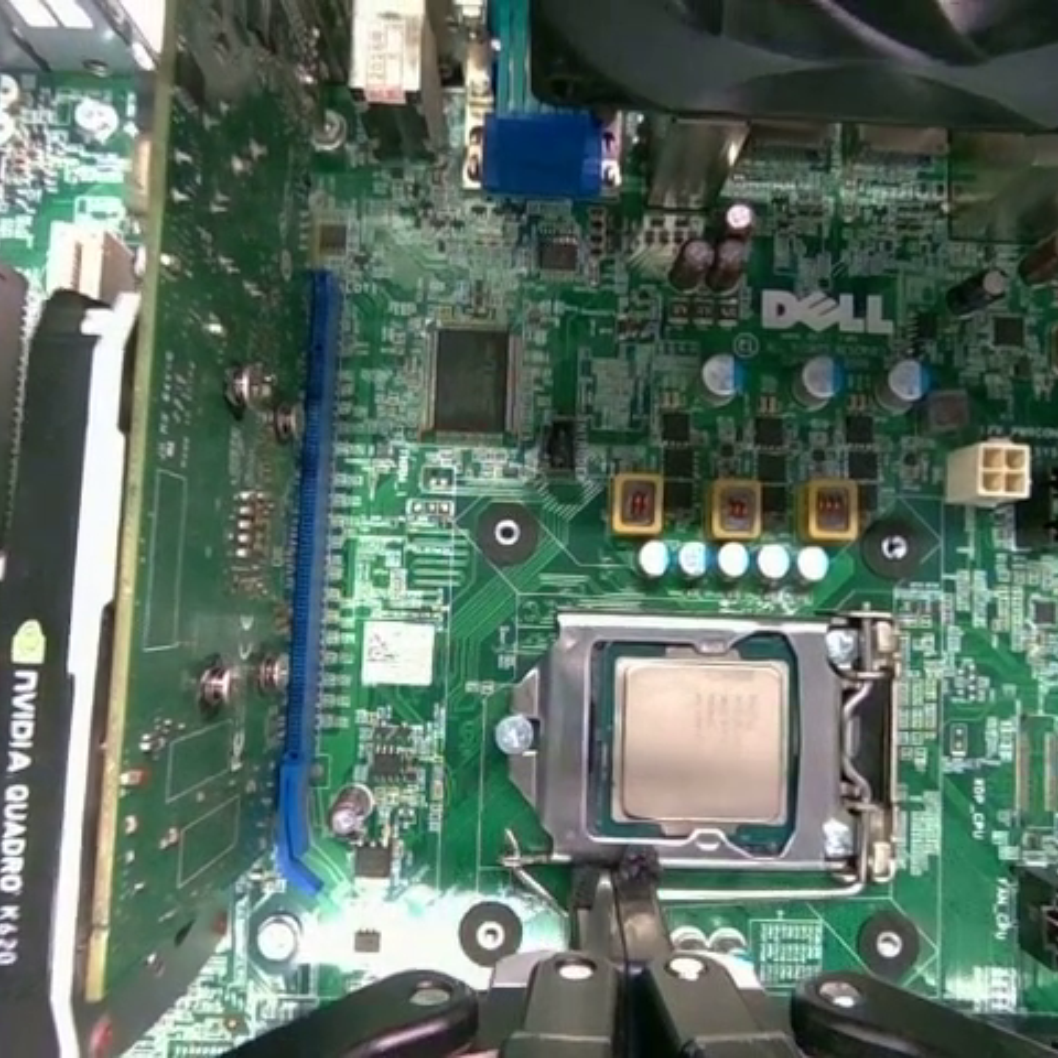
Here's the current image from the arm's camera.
How much jaw opening does the cpu at 706,739 require in centimeters? Round it. approximately 3 centimeters
Give me the range from the camera to the cpu at 706,739. [centimeters] Round it. approximately 16 centimeters
If I'm looking through this camera, how far away is the circuit board at 512,508 in centimeters? Round it. approximately 17 centimeters
